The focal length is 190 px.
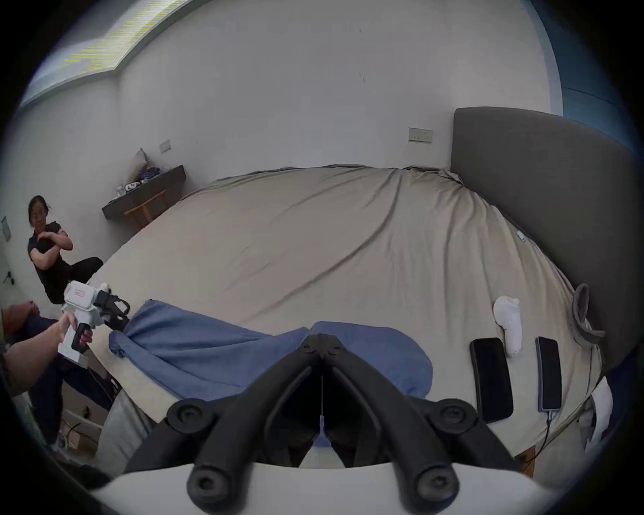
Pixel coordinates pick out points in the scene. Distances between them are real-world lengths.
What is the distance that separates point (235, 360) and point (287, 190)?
0.812 metres

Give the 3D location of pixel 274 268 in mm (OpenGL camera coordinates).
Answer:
(-111, -25, -442)

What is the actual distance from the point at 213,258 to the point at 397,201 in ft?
2.278

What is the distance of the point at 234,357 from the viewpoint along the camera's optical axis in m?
0.249

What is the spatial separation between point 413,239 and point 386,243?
3.38 inches

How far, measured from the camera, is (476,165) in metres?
0.754

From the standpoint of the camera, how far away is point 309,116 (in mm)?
1074

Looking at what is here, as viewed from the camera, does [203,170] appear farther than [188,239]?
Yes

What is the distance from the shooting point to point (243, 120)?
1.111 m

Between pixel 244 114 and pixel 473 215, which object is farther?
pixel 244 114

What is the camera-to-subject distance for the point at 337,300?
356mm

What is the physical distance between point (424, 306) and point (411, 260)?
0.451ft

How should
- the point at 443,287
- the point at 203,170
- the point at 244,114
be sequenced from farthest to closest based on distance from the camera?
the point at 203,170, the point at 244,114, the point at 443,287

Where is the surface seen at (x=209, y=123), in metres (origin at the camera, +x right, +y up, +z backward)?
(-0.914, 1.086, -1.117)

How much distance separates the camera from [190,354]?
0.802ft

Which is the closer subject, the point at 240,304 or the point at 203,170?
the point at 240,304

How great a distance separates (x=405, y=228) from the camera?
0.542 metres

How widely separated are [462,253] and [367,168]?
0.977m

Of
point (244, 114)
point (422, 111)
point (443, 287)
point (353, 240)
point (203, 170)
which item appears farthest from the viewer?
point (203, 170)

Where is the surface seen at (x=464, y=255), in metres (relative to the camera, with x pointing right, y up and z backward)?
(0.377, 0.005, -0.417)

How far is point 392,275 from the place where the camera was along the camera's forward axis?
0.395 m

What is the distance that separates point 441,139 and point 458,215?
0.864 metres

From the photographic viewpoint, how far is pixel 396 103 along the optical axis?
3.041 feet
